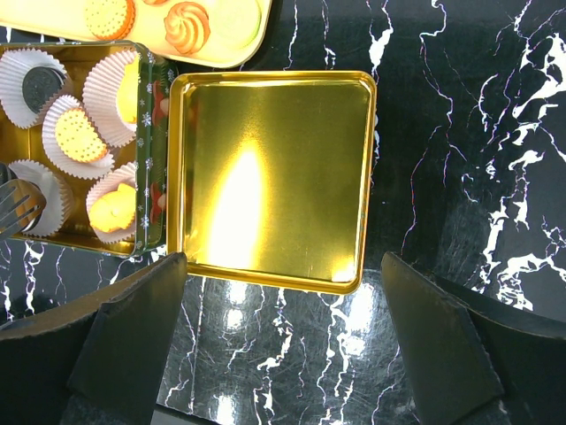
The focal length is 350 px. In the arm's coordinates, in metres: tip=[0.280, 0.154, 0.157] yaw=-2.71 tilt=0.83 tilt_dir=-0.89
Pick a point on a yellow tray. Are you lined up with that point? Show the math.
Yellow tray: at (270, 161)
Going straight down, the gripper lands at: (330, 227)
Offset right in the picture ≈ -0.051 m
Offset up in the picture ≈ 0.056 m
Picture right, in the arm's axes = (cos(yaw), sin(yaw)) = (cos(-2.71), sin(-2.71)) = (-0.908, -0.418)
Picture up, in the arm's axes = (-sin(yaw), cos(yaw)) = (0.418, -0.908)
Move = offset right * picture right + offset up * picture up = -0.051 * (-0.908, -0.418) + 0.056 * (0.418, -0.908) = (0.070, -0.030) m
Target = tip + move = (0.280, 0.154) + (0.070, -0.030) = (0.350, 0.124) m
Distance to move = sqrt(0.070^2 + (-0.030)^2) = 0.076 m
Lined up (within 0.02 m)? 0.076 >= 0.02, so no
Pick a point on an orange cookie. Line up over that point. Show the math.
Orange cookie: at (187, 28)
Going straight down, the gripper lands at: (330, 227)
Offset right in the picture ≈ -0.114 m
Offset up in the picture ≈ 0.166 m
Picture right, in the arm's axes = (cos(yaw), sin(yaw)) = (cos(-2.71), sin(-2.71)) = (-0.908, -0.418)
Picture up, in the arm's axes = (-sin(yaw), cos(yaw)) = (0.418, -0.908)
Move = offset right * picture right + offset up * picture up = -0.114 * (-0.908, -0.418) + 0.166 * (0.418, -0.908) = (0.173, -0.103) m
Target = tip + move = (0.280, 0.154) + (0.173, -0.103) = (0.453, 0.051) m
Distance to move = sqrt(0.173^2 + (-0.103)^2) = 0.201 m
Lined up already (within 0.02 m)? 0.201 >= 0.02, so no
